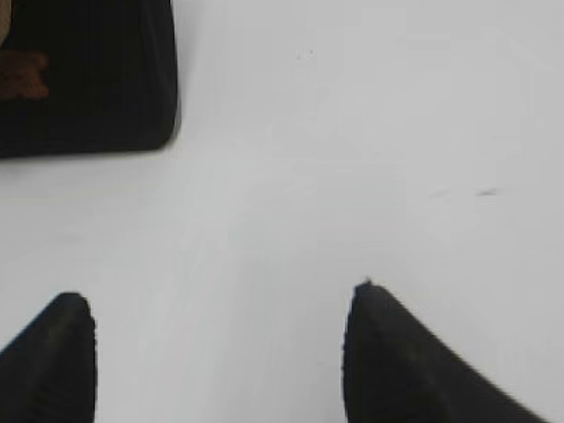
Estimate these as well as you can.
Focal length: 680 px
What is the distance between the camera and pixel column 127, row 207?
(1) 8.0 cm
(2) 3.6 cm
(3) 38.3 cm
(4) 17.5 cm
3
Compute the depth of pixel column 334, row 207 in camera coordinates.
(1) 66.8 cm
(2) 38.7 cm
2
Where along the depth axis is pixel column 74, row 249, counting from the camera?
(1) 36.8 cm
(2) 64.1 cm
1
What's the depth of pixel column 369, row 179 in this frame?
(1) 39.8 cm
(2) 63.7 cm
1
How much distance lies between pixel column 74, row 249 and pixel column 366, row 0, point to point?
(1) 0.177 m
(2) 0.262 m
2
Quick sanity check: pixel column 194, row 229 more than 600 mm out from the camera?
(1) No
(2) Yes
1
